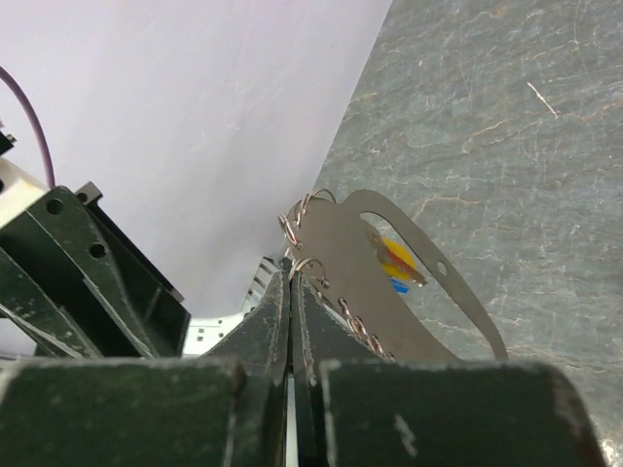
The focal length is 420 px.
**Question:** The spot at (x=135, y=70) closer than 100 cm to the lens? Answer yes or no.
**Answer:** Yes

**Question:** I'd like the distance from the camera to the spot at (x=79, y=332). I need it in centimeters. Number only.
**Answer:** 18.6

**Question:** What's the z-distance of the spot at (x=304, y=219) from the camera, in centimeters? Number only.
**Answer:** 17.1

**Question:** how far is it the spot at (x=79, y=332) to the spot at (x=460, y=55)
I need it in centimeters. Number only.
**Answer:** 58.9

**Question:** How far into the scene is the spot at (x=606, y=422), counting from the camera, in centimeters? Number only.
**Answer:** 33.7

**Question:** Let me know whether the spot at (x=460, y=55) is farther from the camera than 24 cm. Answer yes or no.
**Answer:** Yes

